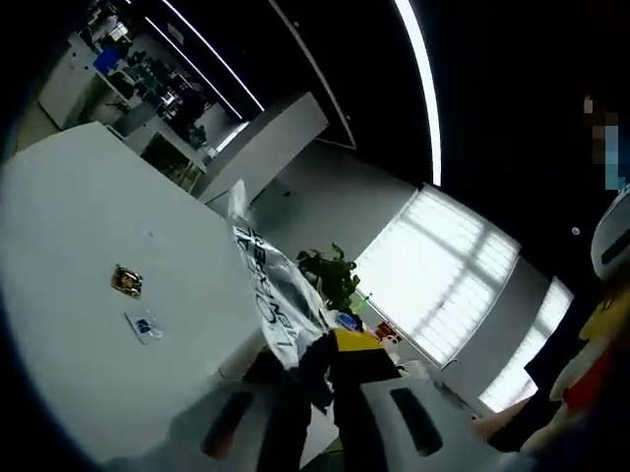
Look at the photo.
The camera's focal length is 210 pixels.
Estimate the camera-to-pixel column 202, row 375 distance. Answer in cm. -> 24.2 centimeters.
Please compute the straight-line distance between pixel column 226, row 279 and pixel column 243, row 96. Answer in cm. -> 551.3 centimeters.
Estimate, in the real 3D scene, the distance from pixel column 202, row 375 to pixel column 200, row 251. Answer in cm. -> 45.2 centimeters.
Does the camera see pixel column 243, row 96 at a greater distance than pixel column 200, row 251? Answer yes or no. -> Yes.
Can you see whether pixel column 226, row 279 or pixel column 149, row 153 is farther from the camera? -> Pixel column 149, row 153.
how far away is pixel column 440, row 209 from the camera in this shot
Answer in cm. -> 249.2 centimeters.
